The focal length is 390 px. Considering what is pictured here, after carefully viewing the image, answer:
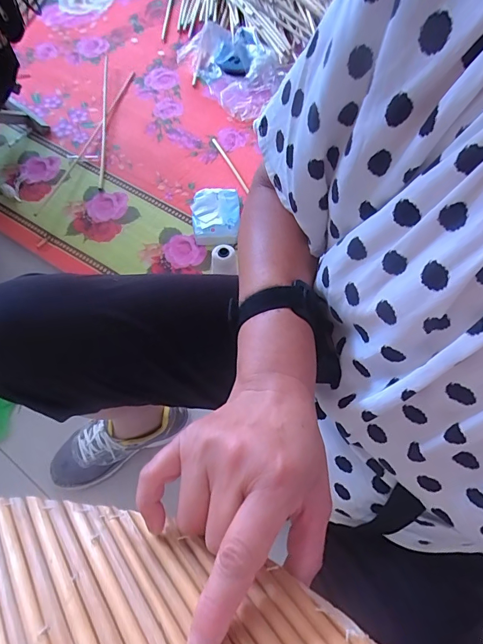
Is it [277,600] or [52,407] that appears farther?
[52,407]

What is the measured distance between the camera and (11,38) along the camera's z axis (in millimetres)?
960

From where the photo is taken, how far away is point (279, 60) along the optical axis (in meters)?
1.19

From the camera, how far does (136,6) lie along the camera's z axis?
1316 mm

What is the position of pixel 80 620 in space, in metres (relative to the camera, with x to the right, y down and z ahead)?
(-0.076, 0.141, 0.184)

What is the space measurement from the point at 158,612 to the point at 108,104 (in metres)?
1.23

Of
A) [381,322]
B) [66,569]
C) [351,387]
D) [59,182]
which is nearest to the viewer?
[66,569]

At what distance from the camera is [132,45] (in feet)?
4.05

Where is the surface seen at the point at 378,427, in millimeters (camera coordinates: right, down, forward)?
(104, 81, 298)

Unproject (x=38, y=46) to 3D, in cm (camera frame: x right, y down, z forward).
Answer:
(-59.9, -81.3, 115.3)

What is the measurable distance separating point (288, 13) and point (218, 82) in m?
0.51

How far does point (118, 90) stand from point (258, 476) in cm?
123.6

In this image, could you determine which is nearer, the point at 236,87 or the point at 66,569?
the point at 66,569

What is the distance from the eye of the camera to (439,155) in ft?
0.68

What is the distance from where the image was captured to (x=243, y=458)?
0.642 feet

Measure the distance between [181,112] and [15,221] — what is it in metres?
0.56

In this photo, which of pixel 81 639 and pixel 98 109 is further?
pixel 98 109

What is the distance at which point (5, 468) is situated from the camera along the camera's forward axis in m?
0.72

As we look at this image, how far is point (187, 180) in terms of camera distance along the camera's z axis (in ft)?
3.29

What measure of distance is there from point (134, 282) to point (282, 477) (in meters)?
0.24

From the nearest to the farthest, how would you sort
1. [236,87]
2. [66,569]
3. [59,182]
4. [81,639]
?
[81,639], [66,569], [59,182], [236,87]

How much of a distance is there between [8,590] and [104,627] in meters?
0.06

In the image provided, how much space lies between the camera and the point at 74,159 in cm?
102.0
